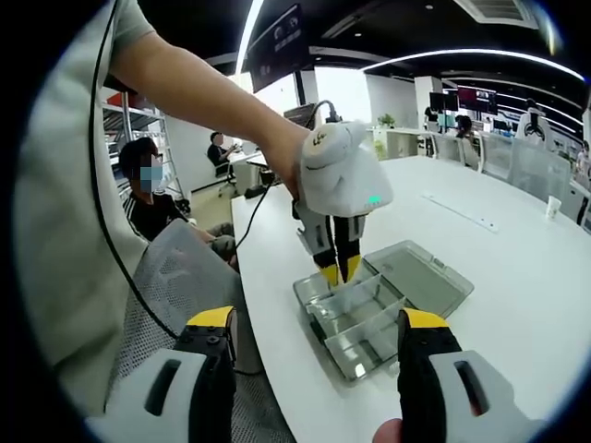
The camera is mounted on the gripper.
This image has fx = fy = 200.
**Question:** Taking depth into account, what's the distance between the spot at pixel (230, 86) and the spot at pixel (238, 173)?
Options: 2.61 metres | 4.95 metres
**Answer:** 2.61 metres

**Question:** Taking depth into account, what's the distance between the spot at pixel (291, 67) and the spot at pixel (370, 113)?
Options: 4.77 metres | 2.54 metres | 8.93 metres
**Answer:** 4.77 metres

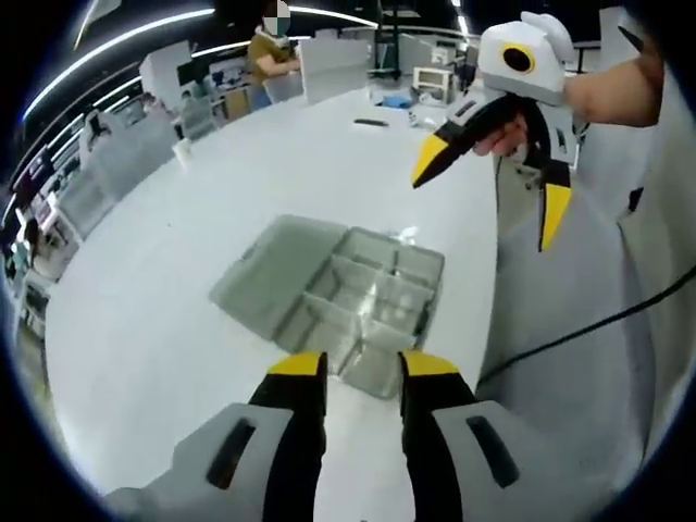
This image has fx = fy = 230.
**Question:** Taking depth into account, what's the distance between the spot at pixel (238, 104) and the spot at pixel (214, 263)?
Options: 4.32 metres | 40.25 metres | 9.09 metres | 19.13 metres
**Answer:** 4.32 metres

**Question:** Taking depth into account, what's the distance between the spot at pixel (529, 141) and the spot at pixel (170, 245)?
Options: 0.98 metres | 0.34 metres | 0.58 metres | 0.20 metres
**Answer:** 0.58 metres

